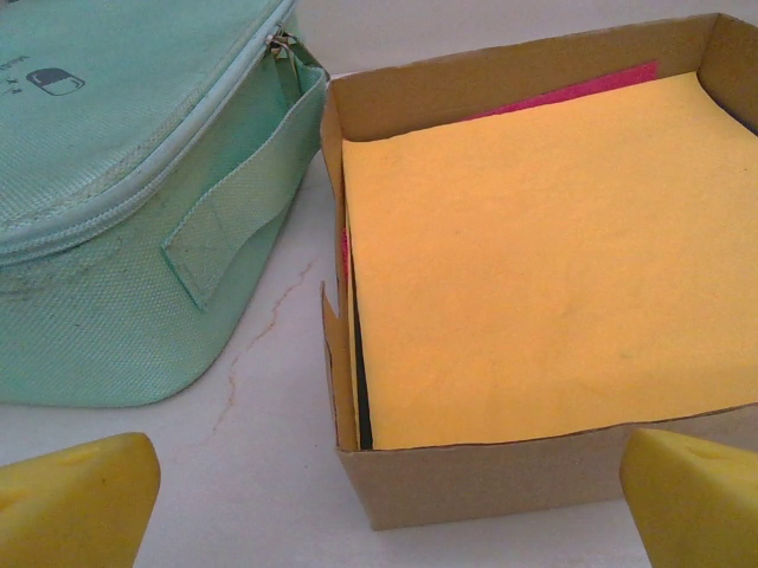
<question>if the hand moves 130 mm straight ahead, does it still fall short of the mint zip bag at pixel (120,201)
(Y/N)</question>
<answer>N</answer>
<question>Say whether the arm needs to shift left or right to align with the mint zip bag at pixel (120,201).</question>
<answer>left</answer>
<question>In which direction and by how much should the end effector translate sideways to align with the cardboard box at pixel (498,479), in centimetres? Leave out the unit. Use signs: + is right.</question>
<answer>2.9</answer>
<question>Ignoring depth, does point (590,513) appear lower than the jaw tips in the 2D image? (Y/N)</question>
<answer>Y</answer>
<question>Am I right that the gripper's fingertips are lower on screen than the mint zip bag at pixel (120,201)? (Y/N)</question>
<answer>Y</answer>
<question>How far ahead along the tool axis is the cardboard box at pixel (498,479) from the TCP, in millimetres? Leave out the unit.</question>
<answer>16</answer>
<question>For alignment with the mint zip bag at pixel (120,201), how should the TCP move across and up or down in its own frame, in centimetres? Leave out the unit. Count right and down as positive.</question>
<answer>-8.2, -3.3</answer>
